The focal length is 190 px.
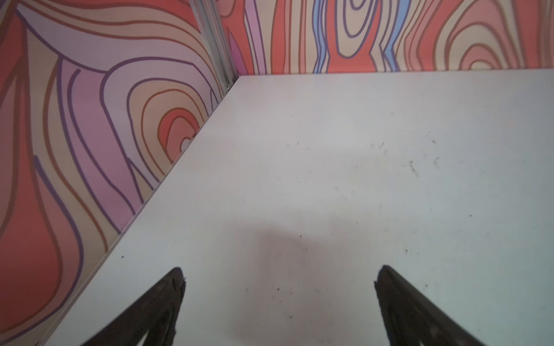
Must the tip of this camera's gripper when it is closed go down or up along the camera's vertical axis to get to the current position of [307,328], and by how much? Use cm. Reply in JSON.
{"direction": "down", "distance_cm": 6.2}

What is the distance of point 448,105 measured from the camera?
26.8 centimetres

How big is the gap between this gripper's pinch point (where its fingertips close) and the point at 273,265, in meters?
0.09

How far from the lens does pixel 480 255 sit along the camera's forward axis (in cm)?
15.7

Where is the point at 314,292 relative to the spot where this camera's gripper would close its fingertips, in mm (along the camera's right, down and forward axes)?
(30, 44, 66)

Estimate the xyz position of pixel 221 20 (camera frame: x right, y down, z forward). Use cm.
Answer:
(-11.7, -28.6, 39.7)

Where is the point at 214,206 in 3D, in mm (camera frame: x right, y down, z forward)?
(-75, 40, 228)

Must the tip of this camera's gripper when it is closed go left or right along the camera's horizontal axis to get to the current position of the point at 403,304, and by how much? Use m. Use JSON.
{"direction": "right", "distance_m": 0.050}

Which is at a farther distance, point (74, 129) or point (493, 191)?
point (74, 129)

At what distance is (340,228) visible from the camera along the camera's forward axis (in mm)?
189

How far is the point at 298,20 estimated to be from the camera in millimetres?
361

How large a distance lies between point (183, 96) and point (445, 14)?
1.497 ft

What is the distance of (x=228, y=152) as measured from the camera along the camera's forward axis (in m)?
0.28

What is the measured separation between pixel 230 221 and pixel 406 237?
6.78 inches

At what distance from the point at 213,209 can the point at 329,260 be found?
0.14m

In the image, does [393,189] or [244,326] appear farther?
[393,189]

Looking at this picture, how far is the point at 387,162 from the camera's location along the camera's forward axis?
0.745 feet

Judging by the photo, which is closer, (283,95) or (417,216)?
(417,216)

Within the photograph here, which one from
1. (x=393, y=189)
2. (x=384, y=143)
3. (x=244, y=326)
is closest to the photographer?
(x=244, y=326)

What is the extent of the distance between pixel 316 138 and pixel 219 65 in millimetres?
307

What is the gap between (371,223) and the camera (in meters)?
0.19

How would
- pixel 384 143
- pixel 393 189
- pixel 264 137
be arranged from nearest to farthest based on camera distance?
pixel 393 189 < pixel 384 143 < pixel 264 137

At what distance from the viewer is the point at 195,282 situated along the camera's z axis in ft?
0.59

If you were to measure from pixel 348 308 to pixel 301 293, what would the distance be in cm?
3.7

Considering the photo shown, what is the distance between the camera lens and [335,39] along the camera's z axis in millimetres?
365

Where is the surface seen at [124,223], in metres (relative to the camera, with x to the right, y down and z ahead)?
(-0.228, 0.073, 0.286)

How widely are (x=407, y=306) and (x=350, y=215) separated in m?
0.12
